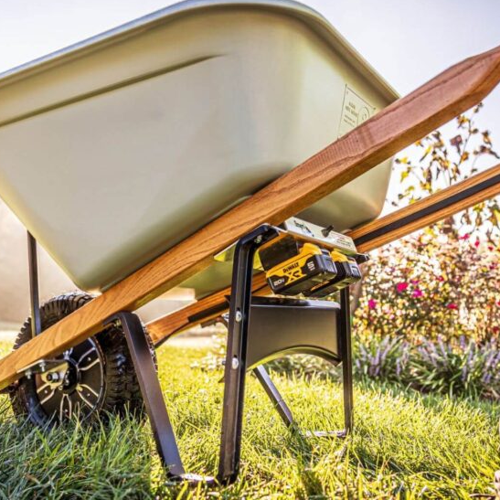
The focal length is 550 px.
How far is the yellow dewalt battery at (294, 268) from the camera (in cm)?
118.8
